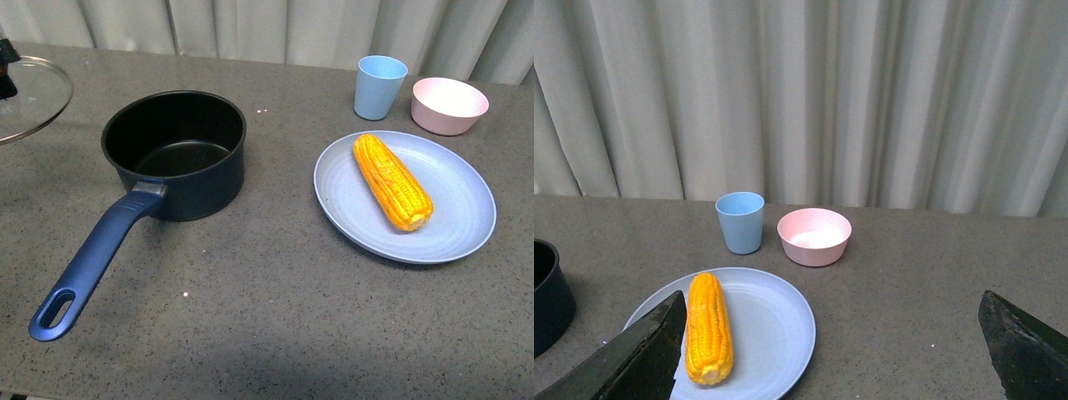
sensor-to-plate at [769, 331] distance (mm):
440
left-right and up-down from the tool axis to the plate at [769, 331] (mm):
42 left, 271 down
